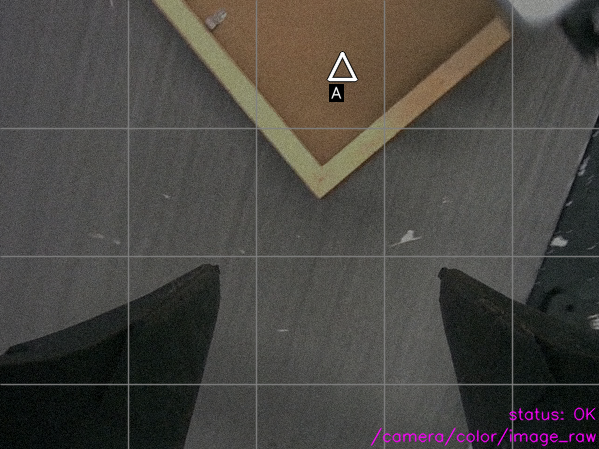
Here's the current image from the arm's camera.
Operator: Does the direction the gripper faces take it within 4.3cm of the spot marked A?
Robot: yep
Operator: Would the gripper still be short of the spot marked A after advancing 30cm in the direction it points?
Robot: nope
